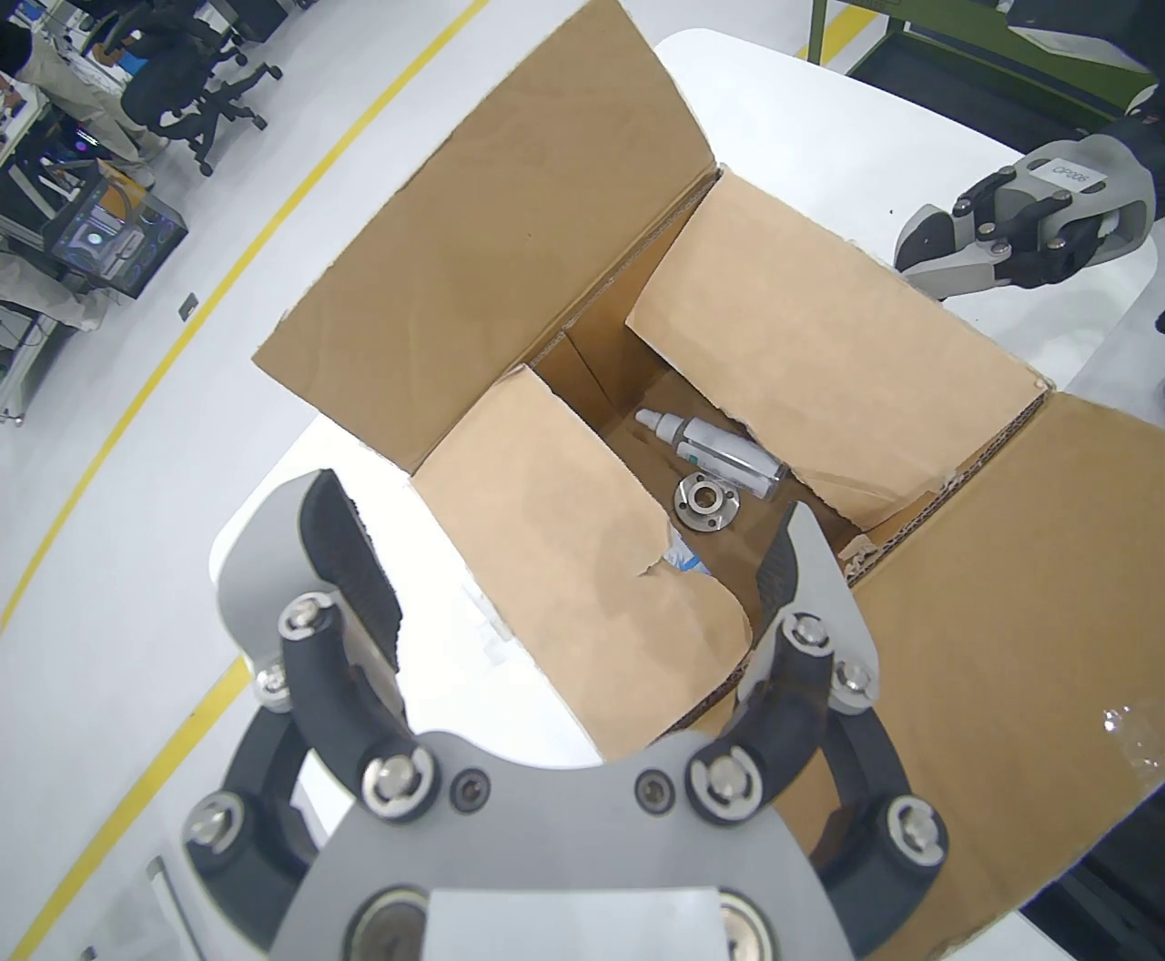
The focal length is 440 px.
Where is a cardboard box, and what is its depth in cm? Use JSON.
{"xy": [568, 268], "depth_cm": 29.5}
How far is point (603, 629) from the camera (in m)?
0.249
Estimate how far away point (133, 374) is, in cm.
192.3
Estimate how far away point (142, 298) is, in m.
2.062
